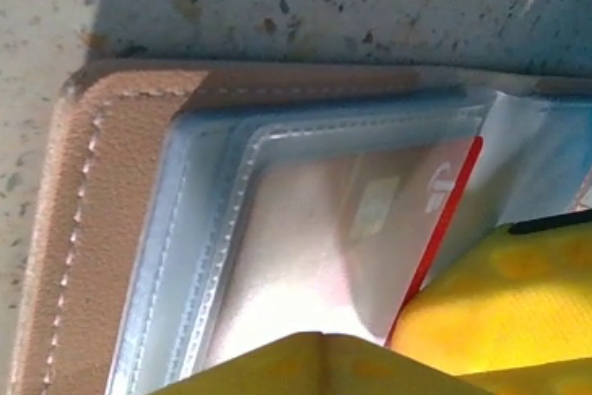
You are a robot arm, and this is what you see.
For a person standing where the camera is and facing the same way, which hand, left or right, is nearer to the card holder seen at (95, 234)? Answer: Left.
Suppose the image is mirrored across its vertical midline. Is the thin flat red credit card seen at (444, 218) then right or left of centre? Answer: Left.
